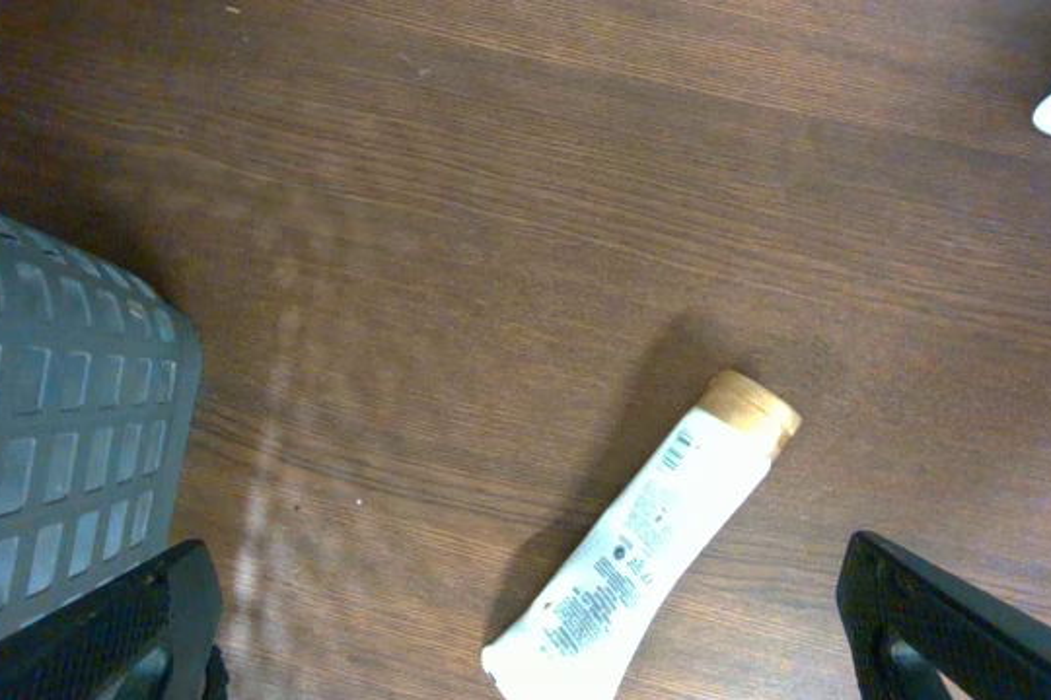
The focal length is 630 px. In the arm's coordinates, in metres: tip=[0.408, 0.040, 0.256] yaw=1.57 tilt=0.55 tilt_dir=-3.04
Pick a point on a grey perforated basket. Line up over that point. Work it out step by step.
Grey perforated basket: at (53, 352)
Where the gripper would land: (558, 454)
Error right in the picture ≈ -0.187 m
Error up in the picture ≈ 0.043 m
Picture right, in the arm's axes = (cos(yaw), sin(yaw)) = (cos(1.57), sin(1.57)) = (0.001, 1.000)
Picture up, in the arm's axes = (-sin(yaw), cos(yaw)) = (-1.000, 0.001)
Move = error right * picture right + error up * picture up = -0.187 * (0.001, 1.000) + 0.043 * (-1.000, 0.001) = (-0.043, -0.187) m
Target = tip + move = (0.408, 0.040) + (-0.043, -0.187) = (0.365, -0.147) m
Length of the move = sqrt((-0.043)^2 + (-0.187)^2) = 0.192 m
Lined up already (within 0.02 m)? 0.192 >= 0.02, so no
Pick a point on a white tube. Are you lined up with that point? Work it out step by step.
White tube: at (559, 658)
Where the gripper would land: (558, 454)
Error right in the picture ≈ 0.002 m
Error up in the picture ≈ -0.099 m
Picture right, in the arm's axes = (cos(yaw), sin(yaw)) = (cos(1.57), sin(1.57)) = (0.001, 1.000)
Picture up, in the arm's axes = (-sin(yaw), cos(yaw)) = (-1.000, 0.001)
Move = error right * picture right + error up * picture up = 0.002 * (0.001, 1.000) + (-0.099) * (-1.000, 0.001) = (0.099, 0.002) m
Target = tip + move = (0.408, 0.040) + (0.099, 0.002) = (0.507, 0.042) m
Length of the move = sqrt(0.099^2 + 0.002^2) = 0.099 m
Lined up (within 0.02 m)? 0.099 >= 0.02, so no
